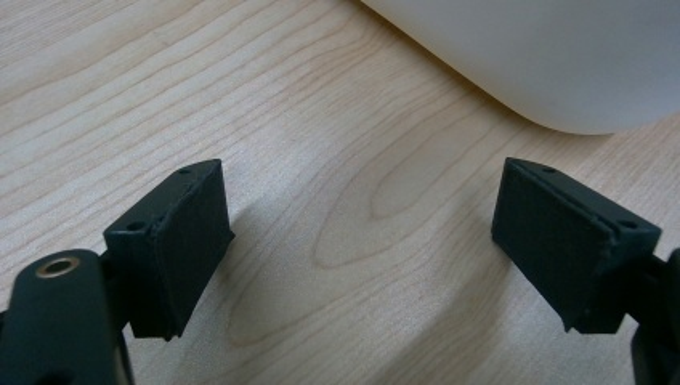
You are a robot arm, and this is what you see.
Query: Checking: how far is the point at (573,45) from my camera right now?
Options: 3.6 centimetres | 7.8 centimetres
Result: 7.8 centimetres
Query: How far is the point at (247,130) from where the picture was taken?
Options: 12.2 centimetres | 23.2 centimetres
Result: 12.2 centimetres
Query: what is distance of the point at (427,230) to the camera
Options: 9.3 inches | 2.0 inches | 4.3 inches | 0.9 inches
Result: 4.3 inches
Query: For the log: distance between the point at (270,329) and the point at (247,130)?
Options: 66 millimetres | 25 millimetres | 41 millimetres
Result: 66 millimetres
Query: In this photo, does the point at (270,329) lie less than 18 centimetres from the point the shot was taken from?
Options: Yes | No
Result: Yes
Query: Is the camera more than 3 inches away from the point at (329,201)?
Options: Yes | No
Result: Yes
